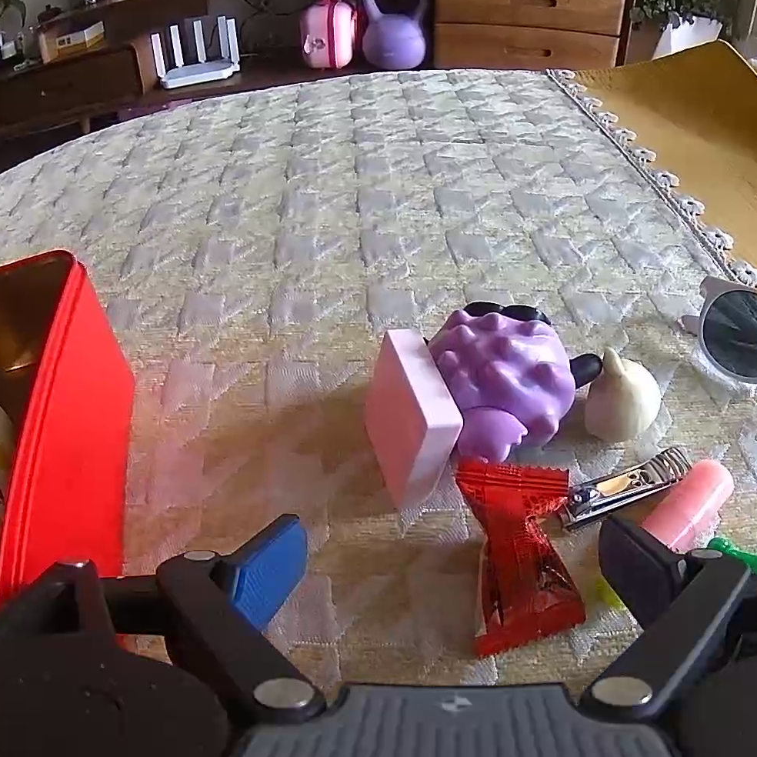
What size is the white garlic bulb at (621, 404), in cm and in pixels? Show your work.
Actual size: about 2.9 cm
Opposite edges: (607, 442), (638, 363)
Size in the image = sqrt((638 - 607)^2 + (442 - 363)^2) = 85 px
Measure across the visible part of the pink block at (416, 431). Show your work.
Actual size: about 5.0 cm
Opposite edges: (384, 333), (435, 487)
Size in the image = sqrt((435 - 384)^2 + (487 - 333)^2) = 162 px
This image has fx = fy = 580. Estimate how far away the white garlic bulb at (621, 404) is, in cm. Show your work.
Depth = focal length * actual size / size in the image = 580 * 2.9 / 85 = 19.8 cm
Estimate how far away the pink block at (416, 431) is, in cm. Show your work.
Depth = focal length * actual size / size in the image = 580 * 5.0 / 162 = 17.9 cm
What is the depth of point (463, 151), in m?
0.35
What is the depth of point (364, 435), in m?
0.20
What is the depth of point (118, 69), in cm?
126.0
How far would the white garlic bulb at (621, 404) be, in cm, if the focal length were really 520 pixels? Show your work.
Depth = focal length * actual size / size in the image = 520 * 2.9 / 85 = 17.7 cm
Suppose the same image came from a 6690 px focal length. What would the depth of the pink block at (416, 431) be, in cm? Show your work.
Depth = focal length * actual size / size in the image = 6690 * 5.0 / 162 = 206.5 cm
